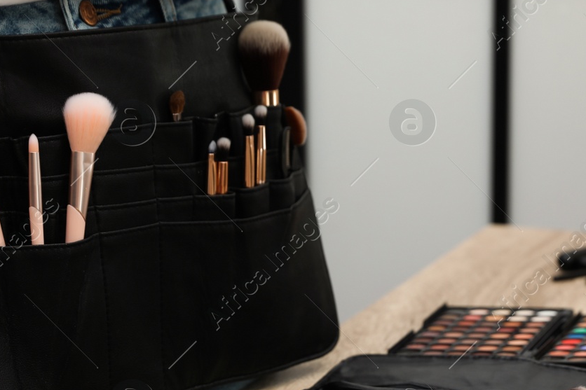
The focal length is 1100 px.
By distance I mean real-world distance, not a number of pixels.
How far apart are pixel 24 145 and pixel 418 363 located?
14.9 inches

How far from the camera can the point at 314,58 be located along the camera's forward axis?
2537 millimetres

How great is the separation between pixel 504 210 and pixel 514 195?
0.13ft

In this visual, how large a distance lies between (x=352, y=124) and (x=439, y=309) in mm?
1440

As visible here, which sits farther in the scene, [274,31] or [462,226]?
[462,226]

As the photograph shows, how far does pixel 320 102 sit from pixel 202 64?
1673 mm

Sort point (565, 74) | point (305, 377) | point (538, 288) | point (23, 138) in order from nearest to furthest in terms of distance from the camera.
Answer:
point (23, 138) → point (305, 377) → point (538, 288) → point (565, 74)

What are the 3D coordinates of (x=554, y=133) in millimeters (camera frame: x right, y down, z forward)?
(542, -127, 2316)

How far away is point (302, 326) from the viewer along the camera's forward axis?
947 millimetres

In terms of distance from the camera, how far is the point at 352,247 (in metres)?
2.54

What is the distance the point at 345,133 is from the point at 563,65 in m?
0.51

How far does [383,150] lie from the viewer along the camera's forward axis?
2486mm

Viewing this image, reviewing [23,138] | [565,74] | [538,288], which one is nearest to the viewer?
[23,138]

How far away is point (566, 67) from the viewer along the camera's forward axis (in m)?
2.29

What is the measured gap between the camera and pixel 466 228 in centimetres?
244

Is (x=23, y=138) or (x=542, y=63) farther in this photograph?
(x=542, y=63)

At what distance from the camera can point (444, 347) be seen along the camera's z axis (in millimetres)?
993

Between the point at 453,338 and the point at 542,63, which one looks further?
the point at 542,63

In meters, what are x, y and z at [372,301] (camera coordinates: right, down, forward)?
(0.19, 0.25, 2.61)

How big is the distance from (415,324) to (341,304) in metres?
1.49

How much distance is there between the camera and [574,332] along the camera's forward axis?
1.03m

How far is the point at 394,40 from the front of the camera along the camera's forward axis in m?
2.44

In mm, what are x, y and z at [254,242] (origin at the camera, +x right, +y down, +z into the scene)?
(-31, 39, 903)
